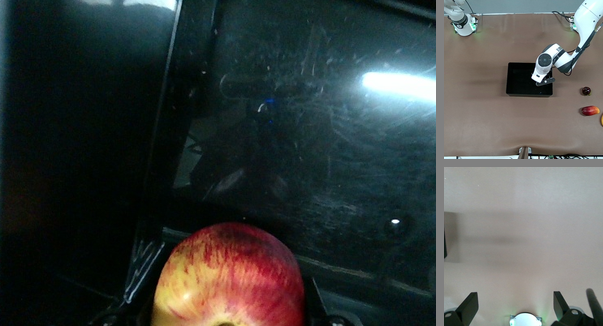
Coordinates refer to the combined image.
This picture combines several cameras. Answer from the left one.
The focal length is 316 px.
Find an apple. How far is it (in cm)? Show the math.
Location: (229, 301)
Opposite edges: (154, 297), (304, 297)
Apparent size = 304 - 154 = 150 px
Real size ~ 6.1 cm
Distance from the camera = focal length * real size / apparent size = 316 * 6.1 / 150 = 12.9 cm
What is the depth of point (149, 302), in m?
0.132
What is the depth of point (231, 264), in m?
0.123
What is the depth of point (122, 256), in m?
0.180
